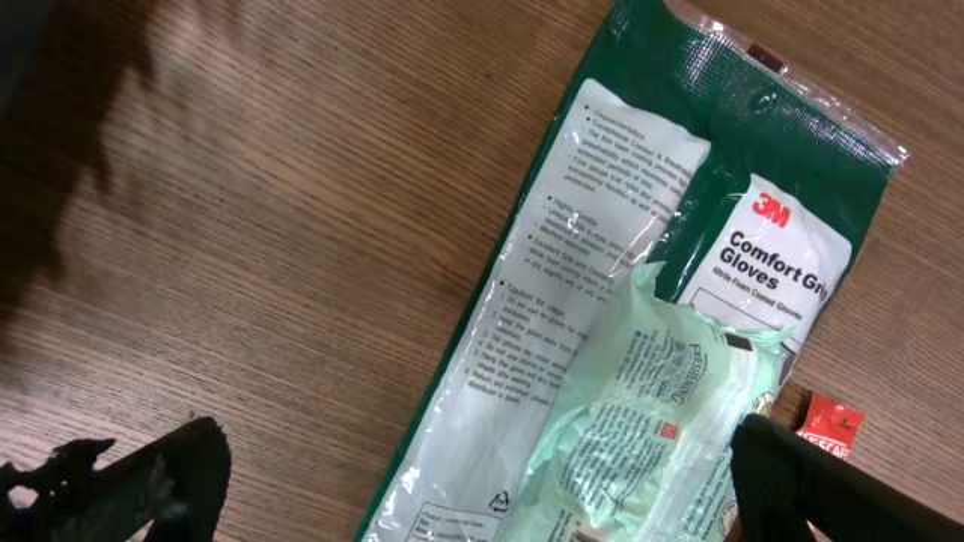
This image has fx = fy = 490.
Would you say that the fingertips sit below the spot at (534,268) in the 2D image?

yes

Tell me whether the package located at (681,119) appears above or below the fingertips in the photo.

above

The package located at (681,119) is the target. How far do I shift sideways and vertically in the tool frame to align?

right by 7.3 centimeters, then up by 4.4 centimeters

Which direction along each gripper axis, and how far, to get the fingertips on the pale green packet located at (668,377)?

right by 5.8 centimeters, then down by 2.3 centimeters, then forward by 5.1 centimeters

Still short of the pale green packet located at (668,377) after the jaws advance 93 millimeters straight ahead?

no

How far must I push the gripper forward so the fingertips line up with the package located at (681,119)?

11.6 centimeters

